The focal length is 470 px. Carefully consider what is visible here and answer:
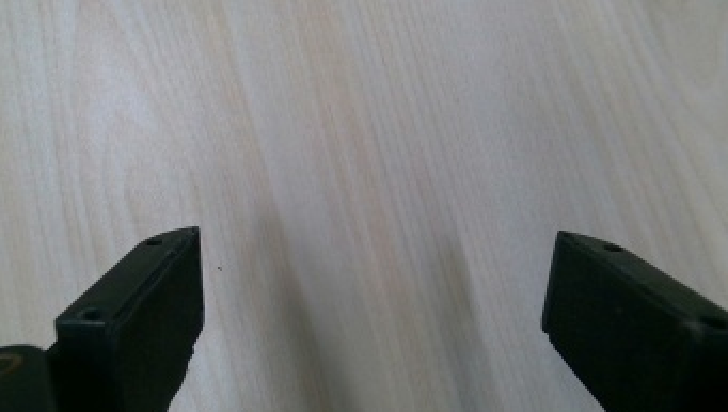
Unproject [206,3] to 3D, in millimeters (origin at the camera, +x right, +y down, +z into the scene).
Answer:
(-46, -59, 133)

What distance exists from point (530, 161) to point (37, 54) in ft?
0.48

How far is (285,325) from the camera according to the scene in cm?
12.8

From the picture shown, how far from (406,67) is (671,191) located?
8.4 centimetres

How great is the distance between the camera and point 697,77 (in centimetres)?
14.4

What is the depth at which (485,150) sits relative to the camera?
13.7cm

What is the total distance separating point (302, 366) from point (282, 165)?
5.7cm

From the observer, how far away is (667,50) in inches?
5.67

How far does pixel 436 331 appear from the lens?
0.432 ft

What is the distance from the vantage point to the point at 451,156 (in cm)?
13.6

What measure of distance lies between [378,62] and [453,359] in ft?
0.29

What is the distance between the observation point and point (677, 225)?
0.14 metres

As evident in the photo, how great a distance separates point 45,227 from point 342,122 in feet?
0.29

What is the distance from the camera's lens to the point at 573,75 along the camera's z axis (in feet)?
0.46

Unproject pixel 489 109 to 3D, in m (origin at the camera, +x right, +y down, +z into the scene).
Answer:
(0.036, -0.028, 0.138)

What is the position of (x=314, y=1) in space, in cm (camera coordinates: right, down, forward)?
(-1.5, -6.0, 13.6)

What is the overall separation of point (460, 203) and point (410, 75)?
0.130 feet

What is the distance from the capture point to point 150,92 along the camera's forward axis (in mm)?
130
